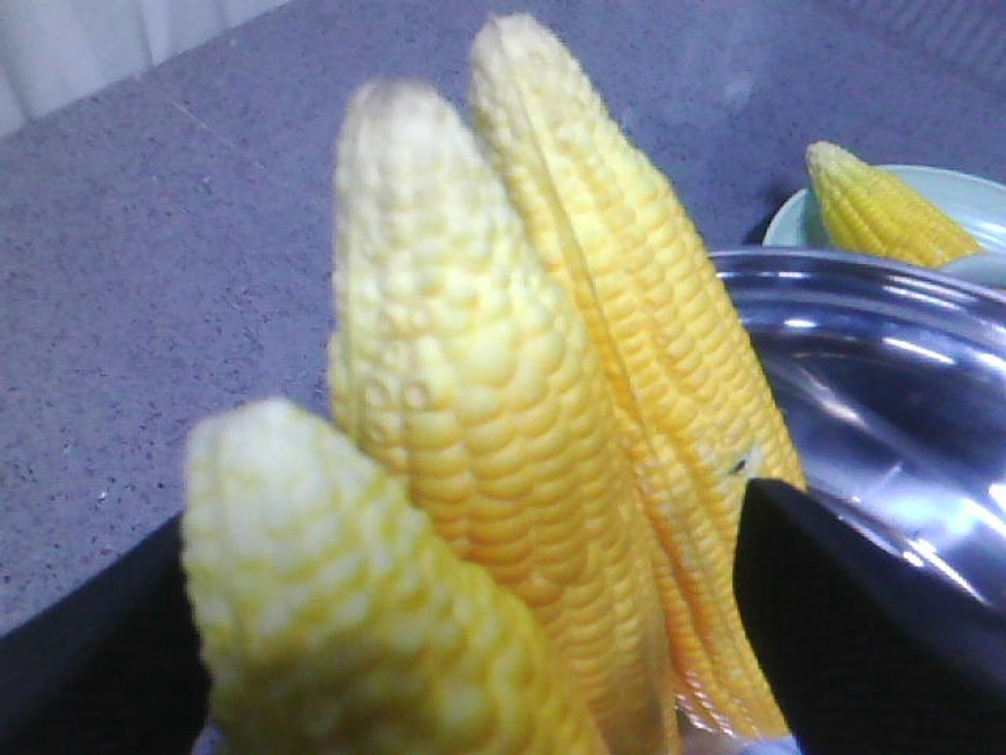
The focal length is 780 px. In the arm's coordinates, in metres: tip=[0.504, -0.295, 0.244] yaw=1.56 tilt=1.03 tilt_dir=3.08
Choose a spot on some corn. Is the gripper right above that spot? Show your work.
Corn: pixel (613, 235)
Spot straight below the gripper: (489, 536)
Error right in the picture ≈ 0.019 m
Error up in the picture ≈ 0.049 m
Picture right, in the arm's axes = (cos(yaw), sin(yaw)) = (cos(1.56), sin(1.56)) = (0.011, 1.000)
Picture up, in the arm's axes = (-sin(yaw), cos(yaw)) = (-1.000, 0.011)
Move = error right · picture right + error up · picture up = 0.019 · (0.011, 1.000) + 0.049 · (-1.000, 0.011) = (-0.049, 0.020) m
Target = tip + move = (0.504, -0.295) + (-0.049, 0.020) = (0.455, -0.275) m
Distance to move = √((-0.049)² + 0.020²) = 0.053 m
Lined up (within 0.02 m)? 0.053 ≥ 0.02, so no
